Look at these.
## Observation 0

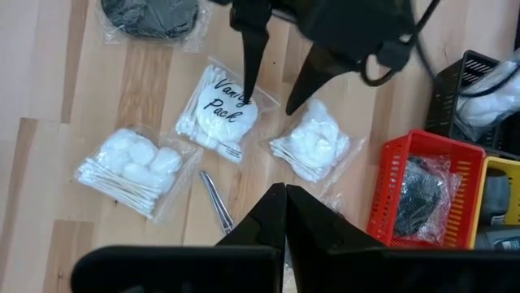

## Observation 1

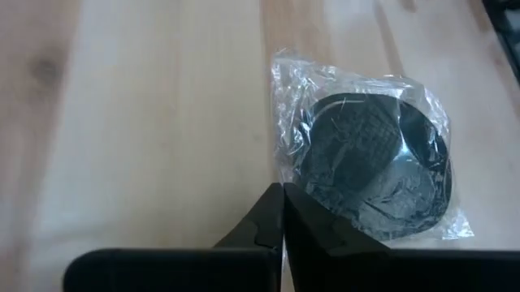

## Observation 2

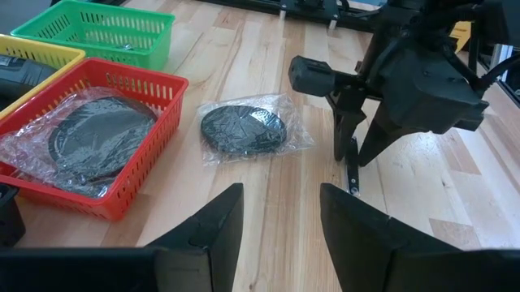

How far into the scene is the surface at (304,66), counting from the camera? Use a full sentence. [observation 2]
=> The distance between the lens and the surface at (304,66) is 0.231 m.
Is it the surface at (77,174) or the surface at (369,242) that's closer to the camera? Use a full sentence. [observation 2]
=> The surface at (77,174) and the surface at (369,242) differ in depth, and the closer of them is the surface at (369,242).
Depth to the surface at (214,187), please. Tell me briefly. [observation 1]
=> The surface at (214,187) is at a depth of 0.109 m.
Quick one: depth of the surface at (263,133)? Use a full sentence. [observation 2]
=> Seen from the camera, the surface at (263,133) lies at a depth of 0.299 m.
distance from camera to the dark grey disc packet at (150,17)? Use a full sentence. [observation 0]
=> From where the picture was taken, the dark grey disc packet at (150,17) is about 0.272 m away.
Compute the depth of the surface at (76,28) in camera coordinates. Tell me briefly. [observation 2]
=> The surface at (76,28) sits 0.373 m from the camera.
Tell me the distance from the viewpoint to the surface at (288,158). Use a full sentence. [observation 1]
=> In camera coordinates, the surface at (288,158) has a depth of 0.125 m.
